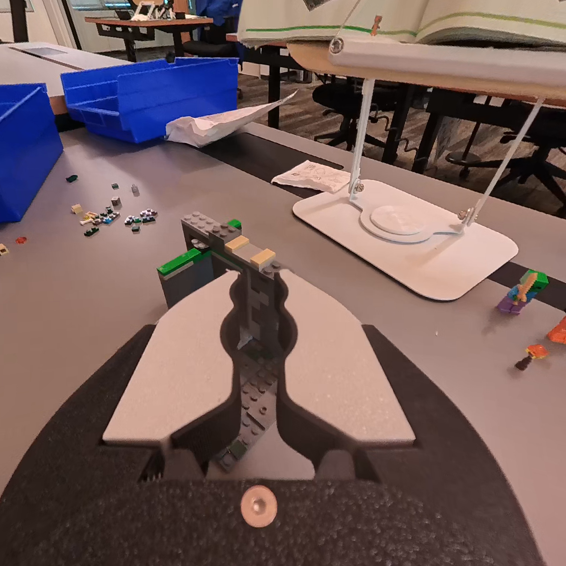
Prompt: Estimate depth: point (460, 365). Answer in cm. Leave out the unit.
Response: 24.2

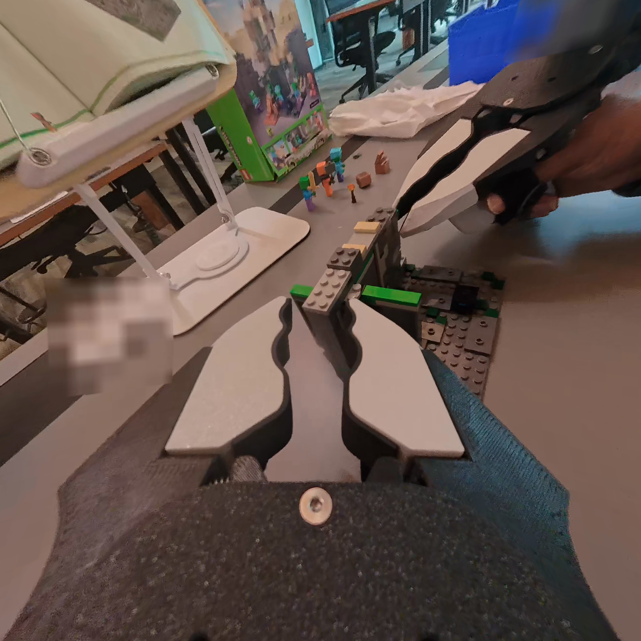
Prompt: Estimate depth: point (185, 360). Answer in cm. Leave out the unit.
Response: 27.0

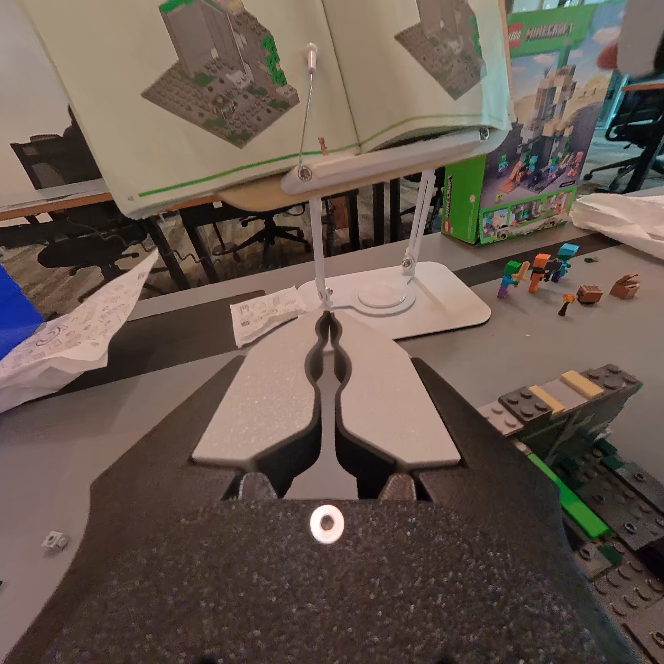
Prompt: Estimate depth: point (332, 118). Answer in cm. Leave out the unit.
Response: 22.8

